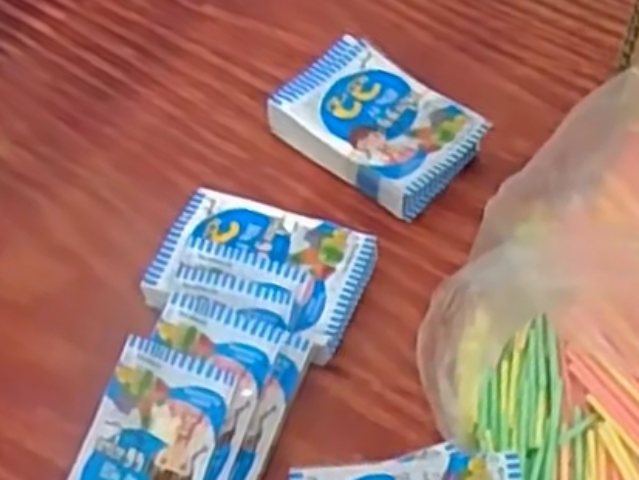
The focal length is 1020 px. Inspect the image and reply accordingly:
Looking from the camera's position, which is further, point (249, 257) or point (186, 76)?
point (186, 76)

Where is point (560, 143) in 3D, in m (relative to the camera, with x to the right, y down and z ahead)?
(0.115, -0.046, 0.478)

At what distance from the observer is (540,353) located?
49.3cm

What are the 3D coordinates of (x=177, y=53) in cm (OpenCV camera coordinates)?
(-8.7, -11.6, 66.8)

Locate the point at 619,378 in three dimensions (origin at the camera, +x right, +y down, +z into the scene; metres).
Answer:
(0.143, 0.066, 0.471)

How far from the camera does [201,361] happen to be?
19.06 inches

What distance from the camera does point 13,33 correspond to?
0.695m

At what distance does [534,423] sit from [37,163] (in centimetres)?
33.0

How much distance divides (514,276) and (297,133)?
0.190 meters

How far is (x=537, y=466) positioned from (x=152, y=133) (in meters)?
0.310

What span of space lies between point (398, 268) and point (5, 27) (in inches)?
12.42

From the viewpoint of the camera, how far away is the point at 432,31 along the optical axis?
0.662m

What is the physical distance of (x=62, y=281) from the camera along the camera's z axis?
570 mm

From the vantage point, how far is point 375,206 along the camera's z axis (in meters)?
0.584

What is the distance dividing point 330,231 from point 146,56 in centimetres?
20.1

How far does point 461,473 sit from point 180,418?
132 mm

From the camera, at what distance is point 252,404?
484 millimetres

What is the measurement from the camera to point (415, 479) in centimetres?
45.1

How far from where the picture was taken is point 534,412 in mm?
481
